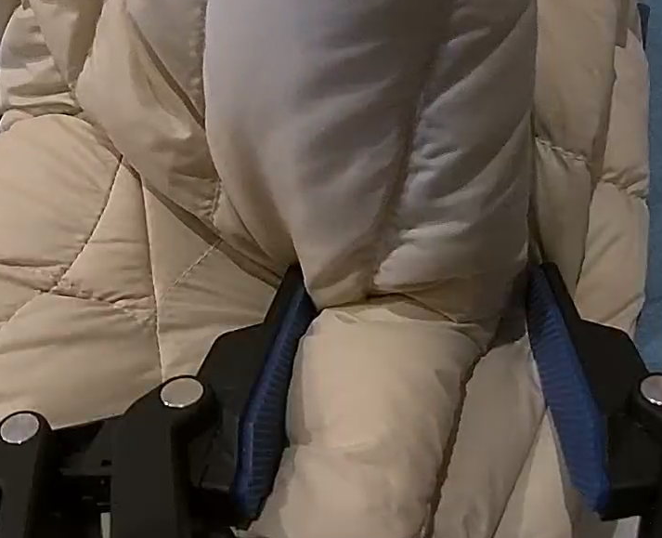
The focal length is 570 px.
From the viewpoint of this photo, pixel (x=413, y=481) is 0.08 metres away.
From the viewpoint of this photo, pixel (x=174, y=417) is 0.08 metres away.
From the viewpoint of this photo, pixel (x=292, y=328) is 0.10 metres away.
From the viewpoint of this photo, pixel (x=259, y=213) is 0.10 metres away.
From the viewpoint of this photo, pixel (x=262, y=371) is 0.09 metres away.
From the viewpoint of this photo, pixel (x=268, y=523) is 0.08 metres away.
